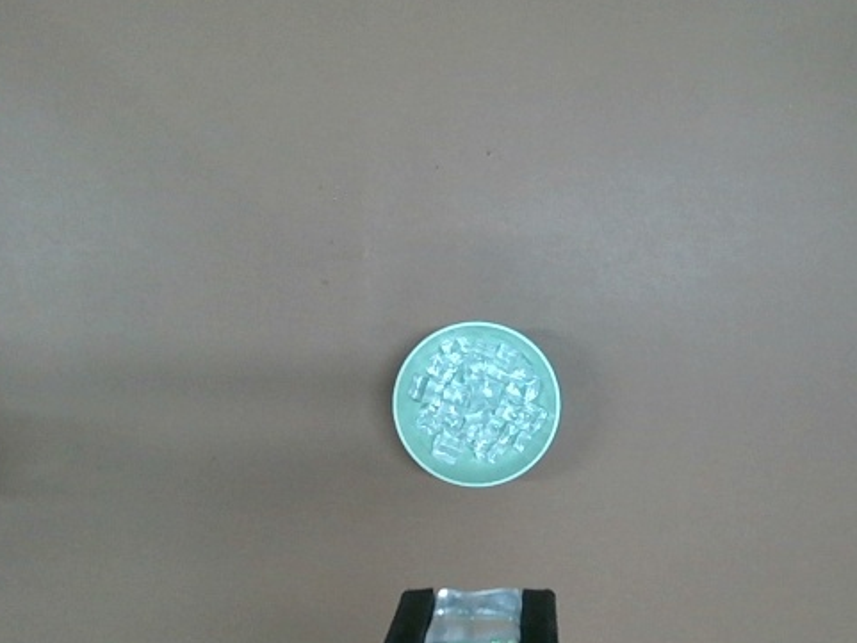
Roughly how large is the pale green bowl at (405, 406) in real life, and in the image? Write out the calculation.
Real size ~ 13.8 cm
Edge pixels: (392, 404), (562, 404)
Size in pixels = 562 - 392 = 170 px
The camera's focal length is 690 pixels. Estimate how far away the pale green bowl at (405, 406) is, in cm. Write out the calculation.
Depth = focal length * real size / size in pixels = 690 * 13.8 / 170 = 56.0 cm
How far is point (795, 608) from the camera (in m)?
0.639
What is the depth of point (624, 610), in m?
0.634
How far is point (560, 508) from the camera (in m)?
0.621
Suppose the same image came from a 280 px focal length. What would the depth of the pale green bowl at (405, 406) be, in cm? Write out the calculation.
Depth = focal length * real size / size in pixels = 280 * 13.8 / 170 = 22.7 cm
